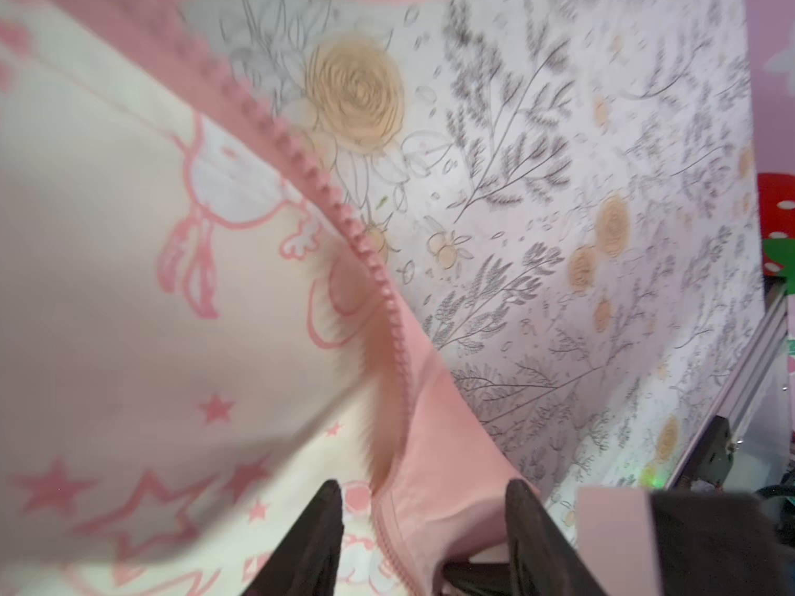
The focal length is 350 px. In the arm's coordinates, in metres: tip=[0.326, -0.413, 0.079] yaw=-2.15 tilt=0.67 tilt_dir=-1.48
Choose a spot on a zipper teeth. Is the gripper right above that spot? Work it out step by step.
Zipper teeth: at (199, 54)
Where the gripper would land: (355, 430)
Error right in the image ~ -0.046 m
Error up in the image ~ 0.118 m
Image right, in the arm's axes = (cos(yaw), sin(yaw)) = (cos(-2.15), sin(-2.15)) = (-0.547, -0.837)
Image up, in the arm's axes = (-sin(yaw), cos(yaw)) = (0.837, -0.547)
Move = error right * image right + error up * image up = -0.046 * (-0.547, -0.837) + 0.118 * (0.837, -0.547) = (0.124, -0.026) m
Goal = tip + move = (0.326, -0.413) + (0.124, -0.026) = (0.450, -0.439) m
Distance to move = sqrt(0.124**2 + (-0.026)**2) = 0.127 m
Lined up (within 0.02 m)? 0.127 >= 0.02, so no
